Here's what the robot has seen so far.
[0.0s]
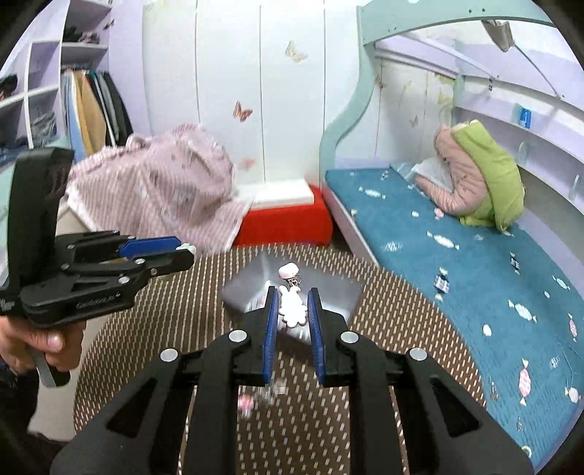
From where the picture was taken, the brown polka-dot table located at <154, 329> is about 26.8 centimeters away.
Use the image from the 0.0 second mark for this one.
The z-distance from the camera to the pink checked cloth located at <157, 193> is 70.0 centimeters.
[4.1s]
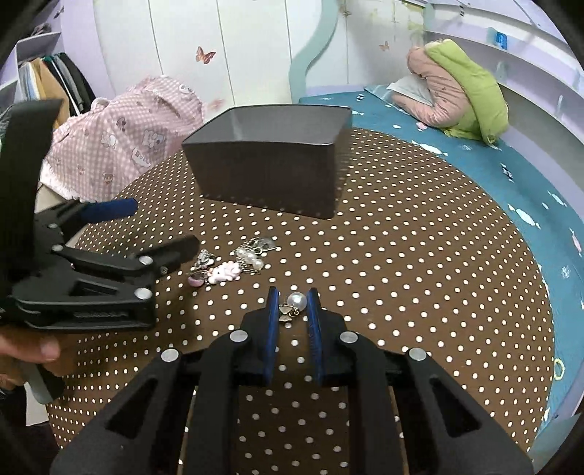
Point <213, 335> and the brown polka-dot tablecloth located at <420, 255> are 15.8 centimeters apart.
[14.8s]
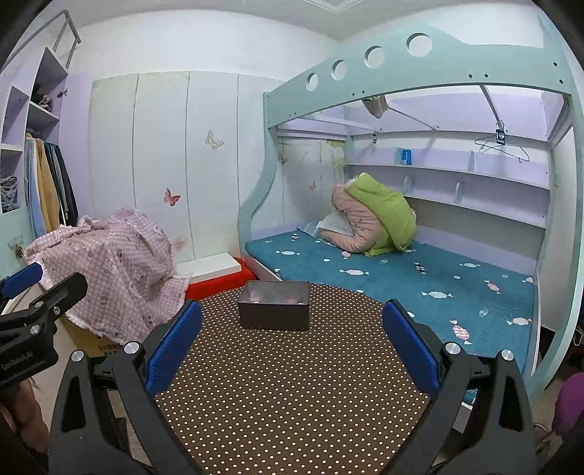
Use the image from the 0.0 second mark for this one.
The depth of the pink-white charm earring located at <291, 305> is 12.7 centimeters.
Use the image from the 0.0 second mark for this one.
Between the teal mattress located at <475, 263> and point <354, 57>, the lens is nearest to the teal mattress located at <475, 263>.
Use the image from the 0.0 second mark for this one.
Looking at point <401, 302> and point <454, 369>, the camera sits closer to point <454, 369>.
